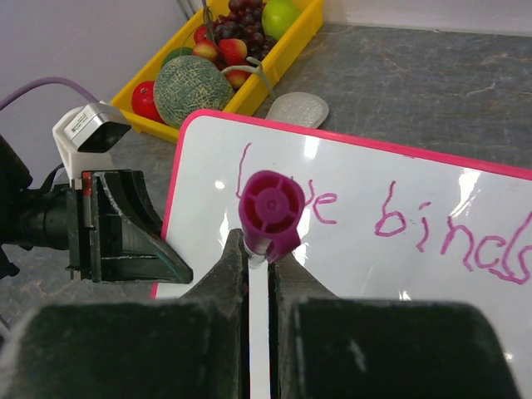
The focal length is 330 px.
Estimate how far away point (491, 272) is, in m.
0.191
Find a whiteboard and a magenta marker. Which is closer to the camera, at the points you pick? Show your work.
Whiteboard: at (403, 224), depth ≈ 21.3 cm
Magenta marker: at (272, 199), depth ≈ 6.2 cm
Compare the depths: 6.2 < 21.3
Closer to the camera: magenta marker
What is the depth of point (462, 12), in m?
0.497
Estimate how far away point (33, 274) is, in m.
0.495
